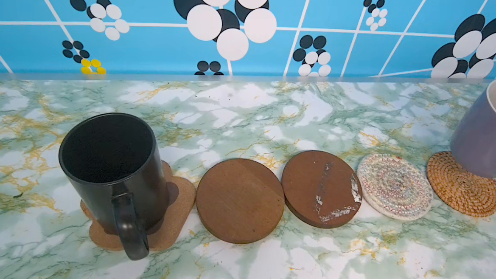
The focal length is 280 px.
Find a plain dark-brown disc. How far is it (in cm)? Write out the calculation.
Pixel: (241, 199)
Edges: (196, 201), (284, 201)
Apparent size = 284 - 196 = 88 px
Real size ~ 10.8 cm
Depth = focal length * real size / apparent size = 280 * 10.8 / 88 = 34.4 cm
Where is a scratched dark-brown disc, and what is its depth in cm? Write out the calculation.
Pixel: (320, 182)
Edges: (313, 151), (330, 227)
Apparent size = sqrt((330 - 313)**2 + (227 - 151)**2) = 78 px
Real size ~ 10.8 cm
Depth = focal length * real size / apparent size = 280 * 10.8 / 78 = 38.8 cm
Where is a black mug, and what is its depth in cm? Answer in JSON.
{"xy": [108, 150], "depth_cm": 30.1}
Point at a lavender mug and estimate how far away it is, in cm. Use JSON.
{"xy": [493, 136], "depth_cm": 33.3}
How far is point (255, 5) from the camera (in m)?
0.460
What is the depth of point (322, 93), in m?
0.511
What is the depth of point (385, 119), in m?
0.489
